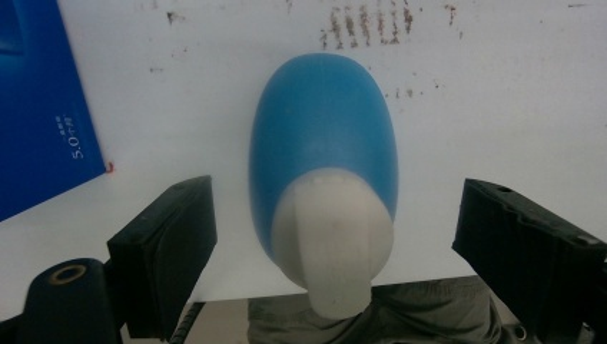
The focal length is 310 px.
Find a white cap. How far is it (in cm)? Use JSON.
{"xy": [331, 225], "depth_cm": 7.4}
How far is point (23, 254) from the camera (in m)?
0.290
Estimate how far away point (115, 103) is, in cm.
25.1
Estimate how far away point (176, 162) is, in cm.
26.7
